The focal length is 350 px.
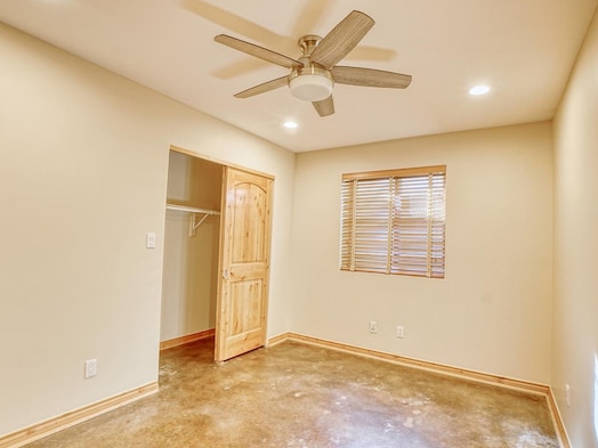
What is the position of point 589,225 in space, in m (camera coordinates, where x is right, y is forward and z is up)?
(1.50, 1.77, -0.01)

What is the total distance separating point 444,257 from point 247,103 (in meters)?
2.49

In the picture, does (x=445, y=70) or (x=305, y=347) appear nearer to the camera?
(x=445, y=70)

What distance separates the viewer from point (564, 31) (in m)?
1.88

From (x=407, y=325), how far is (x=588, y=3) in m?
3.02

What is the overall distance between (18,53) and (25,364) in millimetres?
1900

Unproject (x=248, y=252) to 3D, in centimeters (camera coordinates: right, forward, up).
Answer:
(-58, 394, -33)

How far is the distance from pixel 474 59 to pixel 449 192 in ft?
5.40

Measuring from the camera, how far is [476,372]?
3359 mm

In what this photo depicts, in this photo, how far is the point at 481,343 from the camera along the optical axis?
3.37 m

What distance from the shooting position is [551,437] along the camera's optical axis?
235 cm

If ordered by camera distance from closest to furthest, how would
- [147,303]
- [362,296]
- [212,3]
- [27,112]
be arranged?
1. [212,3]
2. [27,112]
3. [147,303]
4. [362,296]

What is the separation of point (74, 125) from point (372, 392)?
3.12 m

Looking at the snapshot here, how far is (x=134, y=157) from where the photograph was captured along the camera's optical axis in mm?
2723

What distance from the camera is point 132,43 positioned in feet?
7.20

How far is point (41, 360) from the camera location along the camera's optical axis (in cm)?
220

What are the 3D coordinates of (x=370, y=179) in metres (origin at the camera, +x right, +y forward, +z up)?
(0.85, 4.13, 0.53)

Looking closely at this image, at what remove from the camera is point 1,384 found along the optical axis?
2.03m

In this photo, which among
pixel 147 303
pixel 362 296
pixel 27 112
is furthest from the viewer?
pixel 362 296

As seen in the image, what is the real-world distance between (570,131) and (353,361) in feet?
9.42

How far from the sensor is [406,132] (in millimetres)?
3692

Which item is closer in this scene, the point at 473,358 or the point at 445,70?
the point at 445,70

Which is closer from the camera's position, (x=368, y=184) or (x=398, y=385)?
(x=398, y=385)
